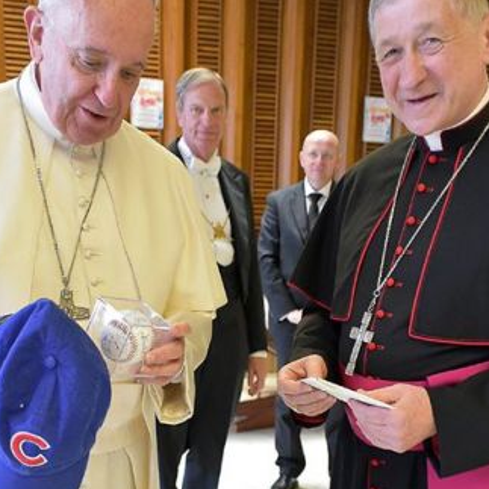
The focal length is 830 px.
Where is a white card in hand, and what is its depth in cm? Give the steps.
Location: (342, 392)
Edge pixels: (302, 379), (391, 408)
Size in the image = √((391 − 302)² + (408 − 379)²) = 94 px
Actual size ≈ 12.9 cm
Depth = focal length × actual size ÷ size in the image = 830 × 12.9 ÷ 94 = 113.9 cm
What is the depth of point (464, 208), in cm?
128.7
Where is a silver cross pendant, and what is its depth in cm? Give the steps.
Location: (359, 339)
Edge pixels: (347, 373), (368, 312)
Size in the image = √((368 − 347)² + (373 − 312)²) = 65 px
Actual size ≈ 10.4 cm
Depth = focal length × actual size ÷ size in the image = 830 × 10.4 ÷ 65 = 132.8 cm
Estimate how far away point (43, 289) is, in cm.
125.7
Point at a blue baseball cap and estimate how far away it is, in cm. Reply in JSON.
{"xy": [38, 412], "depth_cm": 100.7}
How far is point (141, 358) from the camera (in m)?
1.14
